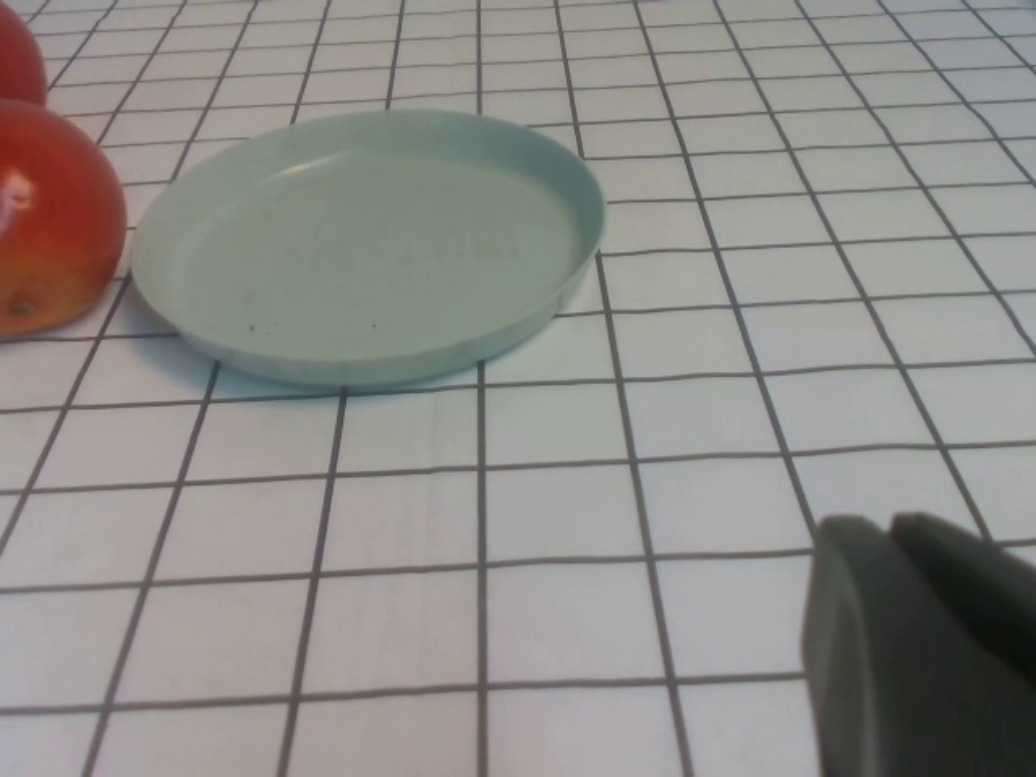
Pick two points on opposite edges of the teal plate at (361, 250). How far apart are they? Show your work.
Actual span ≈ 18.8 cm
Opposite edges: (132, 259), (598, 240)
Apparent span = √((598 - 132)² + (259 - 240)²) = 466 px
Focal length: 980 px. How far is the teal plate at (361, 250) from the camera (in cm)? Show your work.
Distance = focal length × actual span / apparent span = 980 × 18.8 / 466 = 39.5 cm
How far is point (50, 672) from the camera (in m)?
0.276
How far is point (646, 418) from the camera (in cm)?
34.5
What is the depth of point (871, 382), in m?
0.356
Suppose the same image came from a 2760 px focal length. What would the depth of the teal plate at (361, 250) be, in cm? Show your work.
Distance = focal length × actual span / apparent span = 2760 × 18.8 / 466 = 111.3 cm
